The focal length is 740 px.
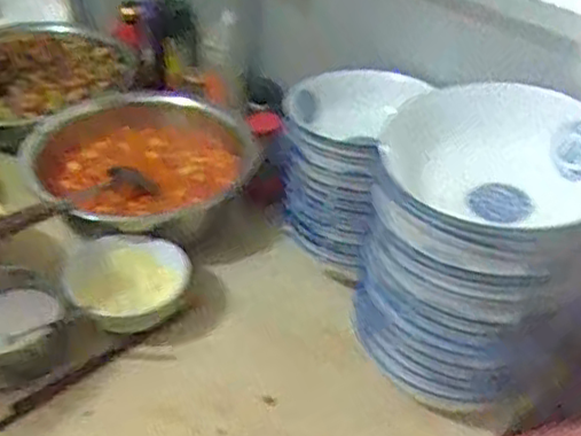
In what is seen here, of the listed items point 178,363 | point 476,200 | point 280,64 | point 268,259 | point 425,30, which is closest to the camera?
point 476,200

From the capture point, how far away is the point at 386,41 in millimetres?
1198

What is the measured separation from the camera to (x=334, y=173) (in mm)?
821

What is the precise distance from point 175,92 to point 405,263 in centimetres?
59.4

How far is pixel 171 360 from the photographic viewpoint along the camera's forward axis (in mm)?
819

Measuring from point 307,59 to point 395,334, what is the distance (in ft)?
1.75

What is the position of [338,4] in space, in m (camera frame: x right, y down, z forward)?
(0.070, -0.310, 1.076)

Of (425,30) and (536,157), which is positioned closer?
(536,157)

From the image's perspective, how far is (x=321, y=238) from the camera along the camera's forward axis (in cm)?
89.9

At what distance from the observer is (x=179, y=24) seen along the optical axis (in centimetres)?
120.8

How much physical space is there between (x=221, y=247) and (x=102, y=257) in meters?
0.18

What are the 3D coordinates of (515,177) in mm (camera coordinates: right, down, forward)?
(227, -41, 754)

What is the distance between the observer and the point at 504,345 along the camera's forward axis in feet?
2.22

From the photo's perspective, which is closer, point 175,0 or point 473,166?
point 473,166

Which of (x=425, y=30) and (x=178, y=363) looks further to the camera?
(x=425, y=30)

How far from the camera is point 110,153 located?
1079 millimetres

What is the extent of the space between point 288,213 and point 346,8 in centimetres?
35.9

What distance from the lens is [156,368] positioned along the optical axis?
809mm

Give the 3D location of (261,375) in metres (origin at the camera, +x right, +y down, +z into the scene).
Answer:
(-0.032, 0.173, 0.814)

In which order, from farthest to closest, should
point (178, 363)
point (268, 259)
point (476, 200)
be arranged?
1. point (268, 259)
2. point (178, 363)
3. point (476, 200)

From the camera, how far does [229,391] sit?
0.80 m

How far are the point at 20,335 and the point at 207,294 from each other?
210 mm

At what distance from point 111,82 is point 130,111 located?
0.807ft
